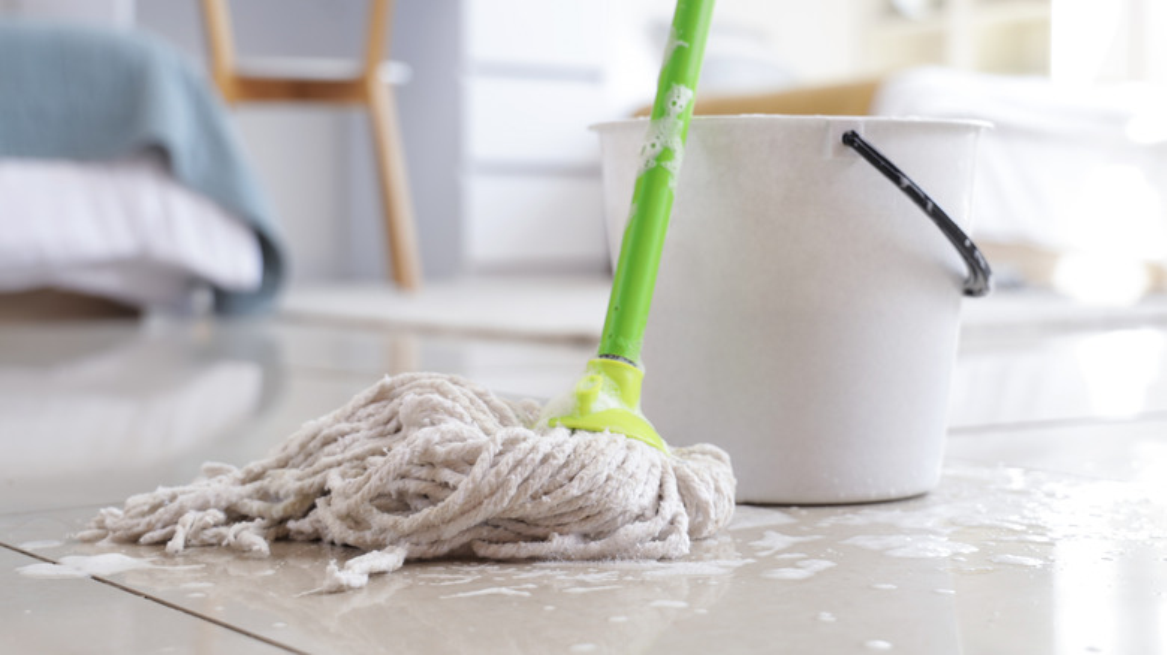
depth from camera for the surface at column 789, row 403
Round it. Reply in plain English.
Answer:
It's about 1.5 m away.
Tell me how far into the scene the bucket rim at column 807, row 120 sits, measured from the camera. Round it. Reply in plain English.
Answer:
It's 1.5 m away.
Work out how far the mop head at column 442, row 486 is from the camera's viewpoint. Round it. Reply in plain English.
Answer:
It's roughly 1.3 m from the lens.
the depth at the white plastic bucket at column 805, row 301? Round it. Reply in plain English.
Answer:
About 1.5 m from the camera.
